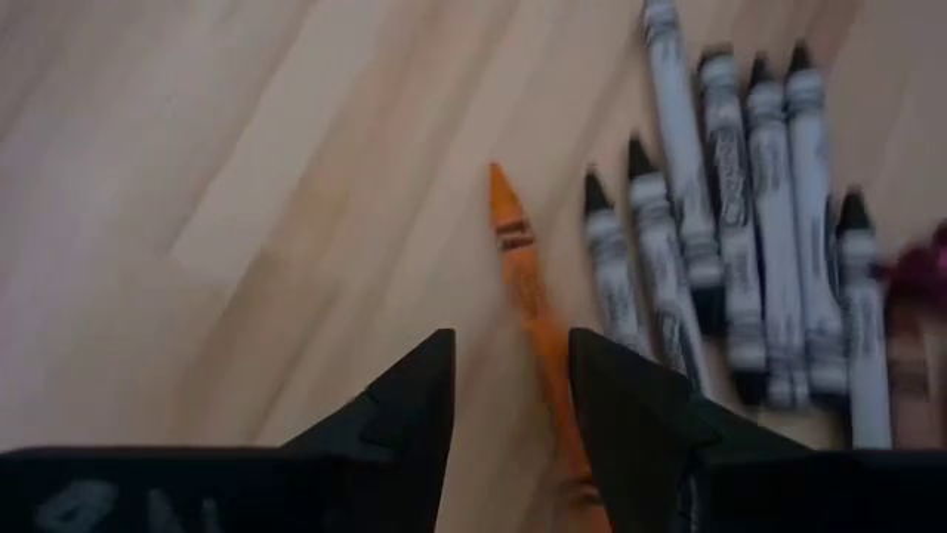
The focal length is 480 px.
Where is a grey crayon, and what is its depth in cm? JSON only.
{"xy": [787, 390], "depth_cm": 10.6}
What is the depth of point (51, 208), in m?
0.133
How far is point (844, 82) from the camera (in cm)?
12.5
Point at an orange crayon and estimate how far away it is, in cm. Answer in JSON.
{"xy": [548, 333], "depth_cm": 11.5}
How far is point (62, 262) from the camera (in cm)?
13.0
